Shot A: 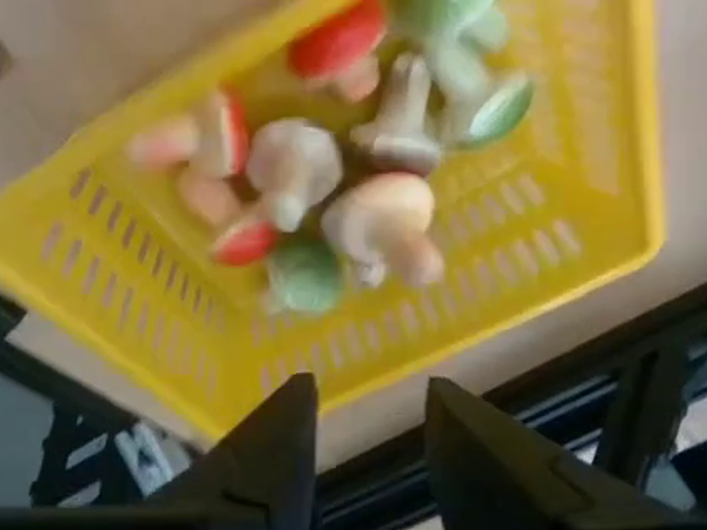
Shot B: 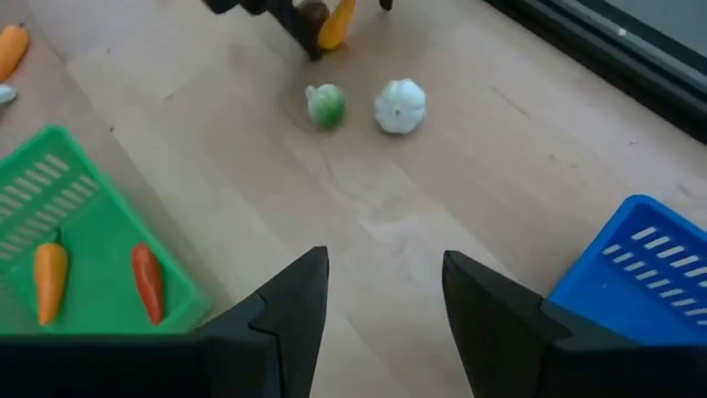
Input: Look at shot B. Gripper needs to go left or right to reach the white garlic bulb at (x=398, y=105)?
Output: right
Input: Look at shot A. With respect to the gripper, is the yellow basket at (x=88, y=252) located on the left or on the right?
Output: left
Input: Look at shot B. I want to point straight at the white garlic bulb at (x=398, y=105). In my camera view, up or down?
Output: up
